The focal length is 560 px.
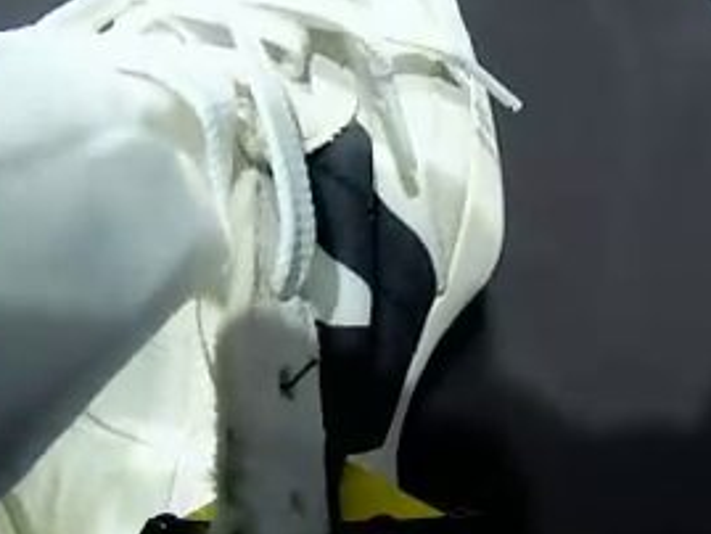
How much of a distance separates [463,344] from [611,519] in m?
0.094

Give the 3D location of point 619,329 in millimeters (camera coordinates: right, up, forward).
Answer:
(107, -25, 208)

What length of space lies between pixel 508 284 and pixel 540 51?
0.118 meters

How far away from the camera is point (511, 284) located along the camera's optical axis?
0.714 ft

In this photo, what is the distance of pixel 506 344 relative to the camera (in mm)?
211

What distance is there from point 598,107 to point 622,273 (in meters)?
0.079

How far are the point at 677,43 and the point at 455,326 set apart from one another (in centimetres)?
19.3

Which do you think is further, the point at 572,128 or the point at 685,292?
the point at 572,128

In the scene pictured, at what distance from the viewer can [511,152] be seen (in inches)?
9.21

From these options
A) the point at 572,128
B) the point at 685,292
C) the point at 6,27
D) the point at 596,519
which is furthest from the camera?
the point at 6,27

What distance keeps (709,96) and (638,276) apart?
11.0cm

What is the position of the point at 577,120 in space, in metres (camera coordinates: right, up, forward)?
(0.102, 0.066, 0.235)

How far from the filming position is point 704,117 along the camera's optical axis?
0.752ft

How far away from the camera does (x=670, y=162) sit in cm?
22.5

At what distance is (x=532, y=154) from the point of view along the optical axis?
233 millimetres

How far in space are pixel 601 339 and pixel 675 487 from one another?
0.231ft

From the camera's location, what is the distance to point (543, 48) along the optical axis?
248 millimetres

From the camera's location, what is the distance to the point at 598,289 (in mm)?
213

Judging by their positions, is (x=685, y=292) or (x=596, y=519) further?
(x=685, y=292)

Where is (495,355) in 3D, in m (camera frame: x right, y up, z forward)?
(0.054, -0.034, 0.211)

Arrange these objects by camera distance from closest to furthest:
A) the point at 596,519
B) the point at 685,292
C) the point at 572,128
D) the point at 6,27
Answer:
the point at 596,519, the point at 685,292, the point at 572,128, the point at 6,27

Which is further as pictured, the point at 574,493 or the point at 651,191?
the point at 651,191

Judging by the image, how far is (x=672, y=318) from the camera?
8.12 inches
